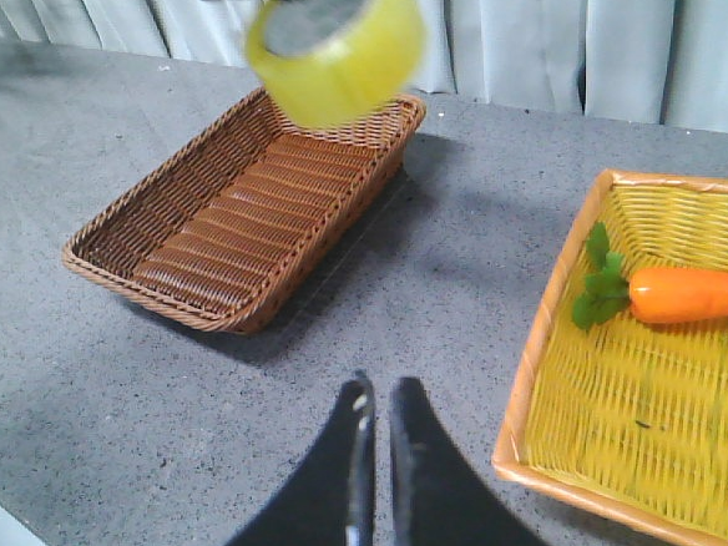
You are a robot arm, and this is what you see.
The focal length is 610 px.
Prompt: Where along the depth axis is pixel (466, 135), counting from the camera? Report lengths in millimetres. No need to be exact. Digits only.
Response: 690

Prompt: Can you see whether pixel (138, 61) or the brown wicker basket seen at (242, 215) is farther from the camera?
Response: pixel (138, 61)

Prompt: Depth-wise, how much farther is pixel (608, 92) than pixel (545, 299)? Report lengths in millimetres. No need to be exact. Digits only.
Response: 219

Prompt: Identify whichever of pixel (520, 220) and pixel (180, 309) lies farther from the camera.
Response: pixel (520, 220)

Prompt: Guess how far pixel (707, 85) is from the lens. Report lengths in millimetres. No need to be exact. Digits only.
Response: 590

